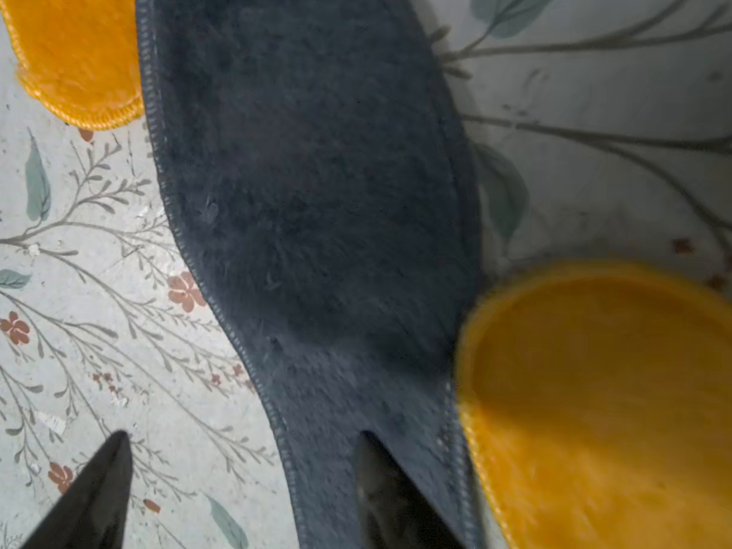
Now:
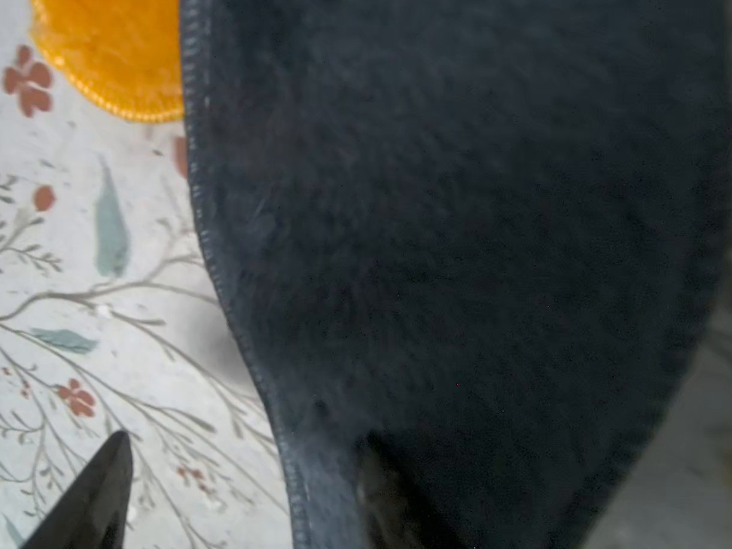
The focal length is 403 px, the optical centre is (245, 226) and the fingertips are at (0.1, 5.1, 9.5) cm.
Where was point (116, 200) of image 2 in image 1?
[40, 160]
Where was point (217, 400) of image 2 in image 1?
[118, 309]
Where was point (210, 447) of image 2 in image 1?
[115, 350]
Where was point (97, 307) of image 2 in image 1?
[29, 247]
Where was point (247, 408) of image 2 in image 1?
[138, 312]
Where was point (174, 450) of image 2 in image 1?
[89, 359]
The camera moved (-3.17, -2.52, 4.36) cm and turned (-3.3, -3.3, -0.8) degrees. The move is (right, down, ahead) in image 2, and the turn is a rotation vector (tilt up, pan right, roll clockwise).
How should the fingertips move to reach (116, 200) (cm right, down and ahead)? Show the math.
Match in image 1: (40, 160)
Lens distortion: small, but non-square pixels can throw off triangulation
Depth ≈ 10.4 cm
Right of the camera = (x - centre x) × depth / focal length = (116 - 245) × 10.4 / 403 = -3.3 cm
Down from the camera = (y - centre y) × depth / focal length = (200 - 226) × 10.4 / 403 = -0.7 cm
Offset = (right, down, depth) - fingertips = (-3.3, -0.7, 10.4) - (0.1, 5.1, 9.5) = (-3.4, -5.8, 0.9) cm
Between the fingers? no
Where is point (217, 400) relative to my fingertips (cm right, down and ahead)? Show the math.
Match in image 1: (118, 309)
Lens distortion: small
Without the rotation = (118, 309) rotated by (3.3, 3.3, 0.8) degrees = (143, 282)
Disparity in y = 282 - 400 = -118 px
Pixels from centre = 282 - 226 = 56 px
Depth = (focal length × move down - pixels from centre × move ahead) / disparity = (403 × (-2.52) - 56 × 4.36) / (-118) = (-1015.56 - 244.16) / (-118) = -1259.72 / (-118) = 10.7 cm
Right of the camera ≈ -0.7 cm
Down from the camera ≈ 4.3 cm
Offset = (right, down, depth) - fingertips = (-0.7, 4.3, 10.7) - (0.1, 5.1, 9.5) = (-0.8, -0.8, 1.2) cm
Between the fingers? maybe
